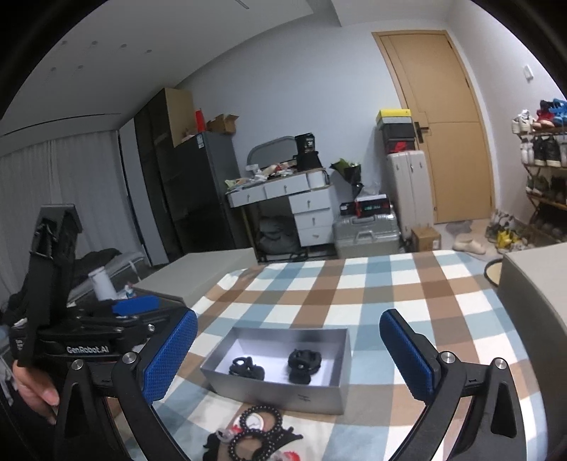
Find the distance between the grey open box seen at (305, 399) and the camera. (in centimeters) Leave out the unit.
19.6
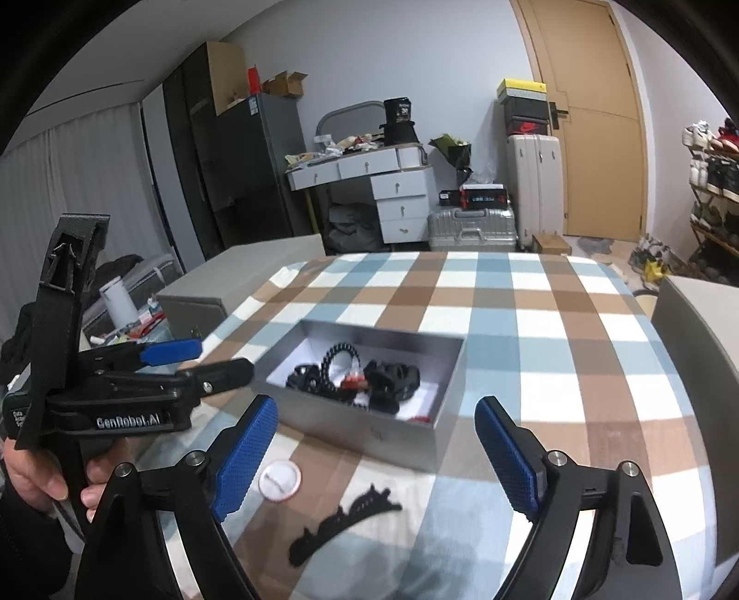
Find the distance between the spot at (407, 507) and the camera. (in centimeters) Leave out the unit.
17.4
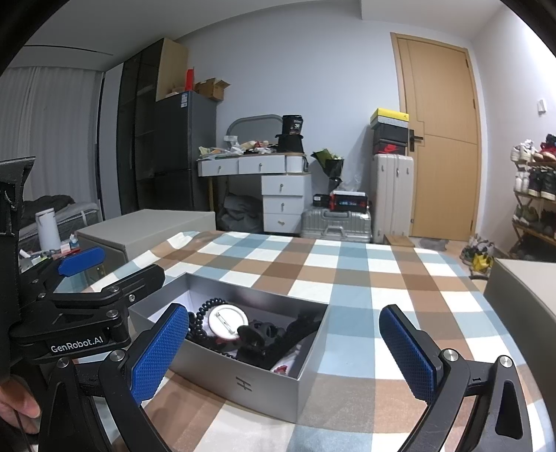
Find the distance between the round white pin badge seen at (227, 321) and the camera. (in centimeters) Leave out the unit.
21.2
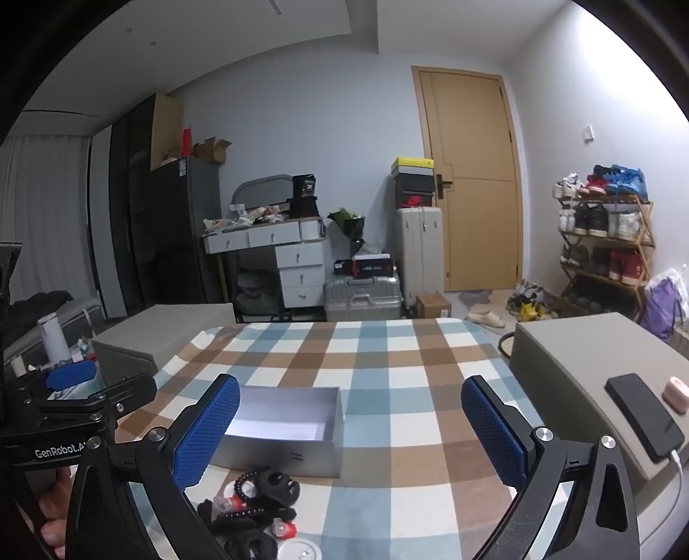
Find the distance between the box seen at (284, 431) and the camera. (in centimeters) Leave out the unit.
32.0
